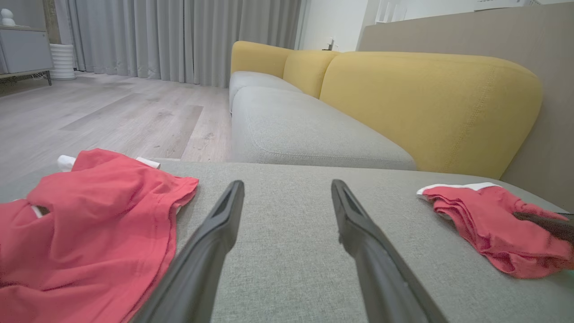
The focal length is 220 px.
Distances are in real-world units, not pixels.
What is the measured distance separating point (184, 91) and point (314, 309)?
2985mm

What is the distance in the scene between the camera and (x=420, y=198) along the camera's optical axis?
0.355 m

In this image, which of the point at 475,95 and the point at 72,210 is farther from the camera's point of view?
the point at 475,95

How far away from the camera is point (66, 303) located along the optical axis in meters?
0.137

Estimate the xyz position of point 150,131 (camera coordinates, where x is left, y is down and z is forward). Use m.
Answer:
(0.887, -0.257, 1.398)

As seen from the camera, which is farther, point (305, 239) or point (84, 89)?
point (84, 89)

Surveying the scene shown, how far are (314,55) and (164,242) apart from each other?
185.9cm

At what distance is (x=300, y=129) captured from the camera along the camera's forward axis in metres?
0.676

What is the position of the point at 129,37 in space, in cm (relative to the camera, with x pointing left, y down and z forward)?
(209.2, -178.6, 279.6)

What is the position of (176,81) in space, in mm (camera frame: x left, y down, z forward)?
(1627, -1316, 3156)

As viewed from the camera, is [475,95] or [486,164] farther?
[486,164]

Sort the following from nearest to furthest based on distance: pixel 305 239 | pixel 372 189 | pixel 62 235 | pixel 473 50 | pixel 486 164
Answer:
pixel 62 235
pixel 305 239
pixel 372 189
pixel 486 164
pixel 473 50

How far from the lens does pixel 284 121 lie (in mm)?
730

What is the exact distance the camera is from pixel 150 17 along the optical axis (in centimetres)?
275.8

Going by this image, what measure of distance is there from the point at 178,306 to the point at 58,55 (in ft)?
10.957

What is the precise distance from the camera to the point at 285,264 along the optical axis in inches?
7.94

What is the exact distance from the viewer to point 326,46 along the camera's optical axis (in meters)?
2.248

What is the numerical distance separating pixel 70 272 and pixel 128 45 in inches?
148.43

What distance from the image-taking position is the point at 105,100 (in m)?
1.828

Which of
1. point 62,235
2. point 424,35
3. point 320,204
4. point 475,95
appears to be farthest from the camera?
point 424,35

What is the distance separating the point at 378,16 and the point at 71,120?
2.243 meters

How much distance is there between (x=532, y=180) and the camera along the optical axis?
26.79 inches

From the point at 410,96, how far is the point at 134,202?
2.979 feet
